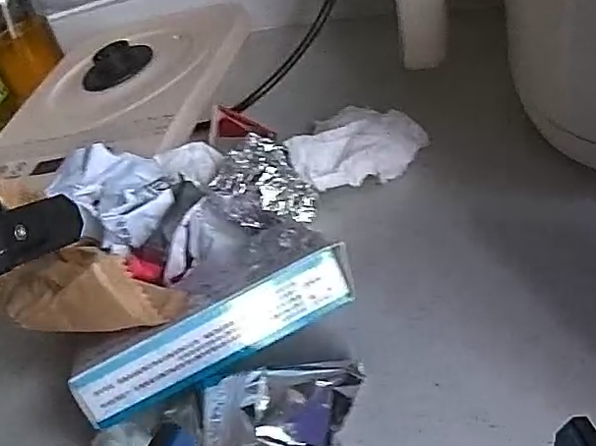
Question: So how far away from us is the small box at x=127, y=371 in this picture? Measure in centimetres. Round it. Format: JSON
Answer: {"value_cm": 19}

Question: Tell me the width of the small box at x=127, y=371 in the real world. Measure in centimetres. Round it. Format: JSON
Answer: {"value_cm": 2}

